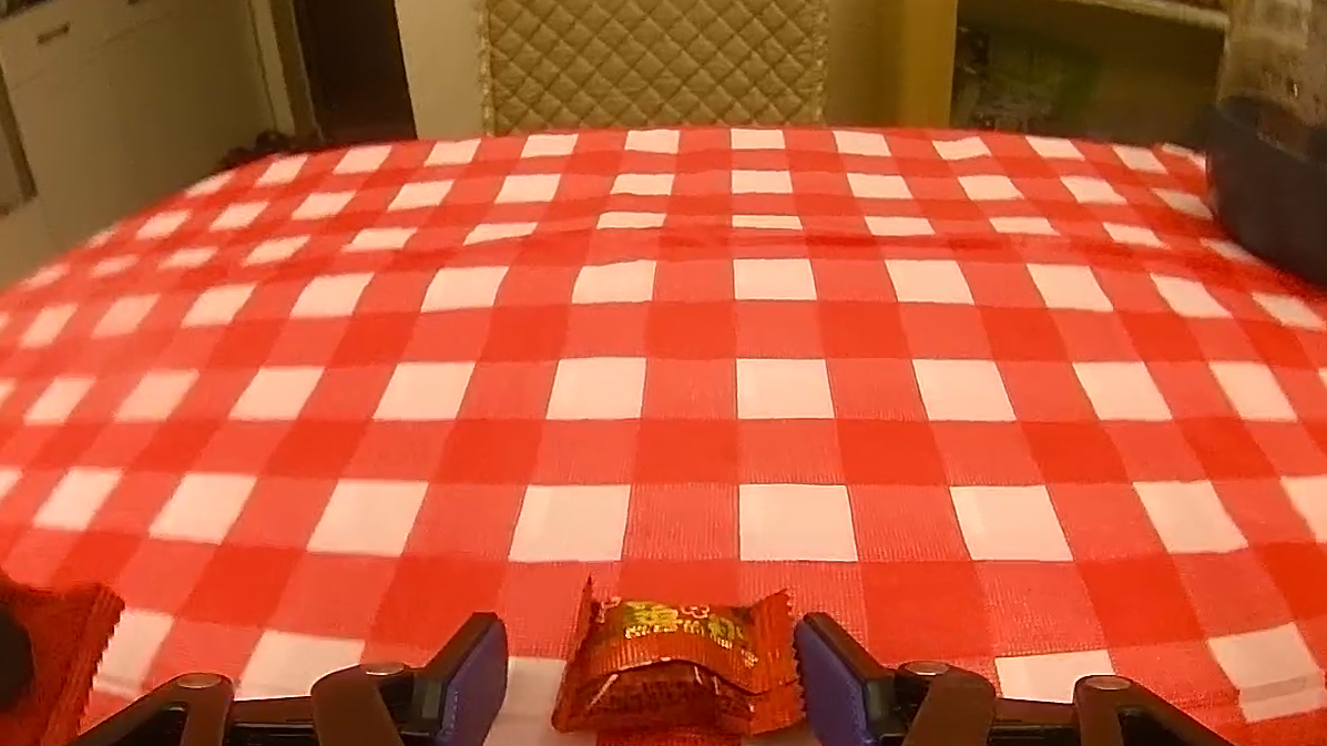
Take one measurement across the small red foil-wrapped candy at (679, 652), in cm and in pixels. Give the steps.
Physical span ≈ 2.4 cm
Endpoints: (678, 728), (681, 604)
Span in the image = √((681 - 678)² + (728 - 604)²) = 124 px
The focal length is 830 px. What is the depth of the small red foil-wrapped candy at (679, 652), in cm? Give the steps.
Depth = focal length · physical span / span in the image = 830 · 2.4 / 124 = 16.1 cm
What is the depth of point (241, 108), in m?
2.507
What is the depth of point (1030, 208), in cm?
33.2
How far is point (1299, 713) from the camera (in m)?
0.134
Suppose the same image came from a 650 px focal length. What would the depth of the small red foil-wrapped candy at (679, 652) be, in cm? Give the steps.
Depth = focal length · physical span / span in the image = 650 · 2.4 / 124 = 12.6 cm
